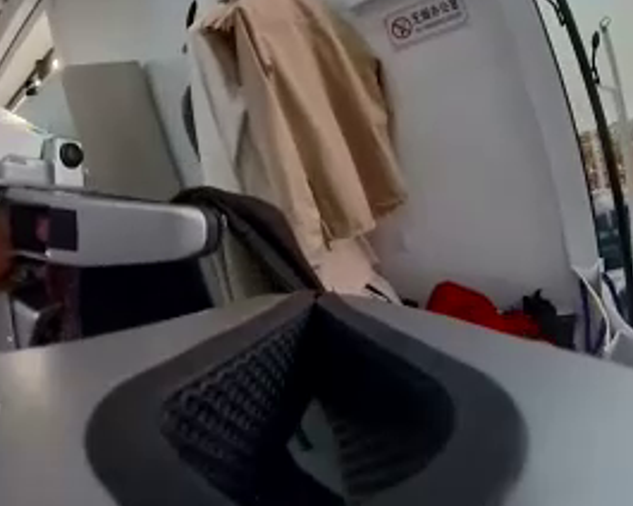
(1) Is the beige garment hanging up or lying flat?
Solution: It is hanging up against the wall.
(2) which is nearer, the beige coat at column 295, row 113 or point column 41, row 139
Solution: point column 41, row 139
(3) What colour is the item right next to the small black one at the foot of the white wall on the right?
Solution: Red.
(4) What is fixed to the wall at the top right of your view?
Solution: It is a sign with a no-smoking symbol and red writing.
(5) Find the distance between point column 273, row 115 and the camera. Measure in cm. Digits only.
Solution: 73.3
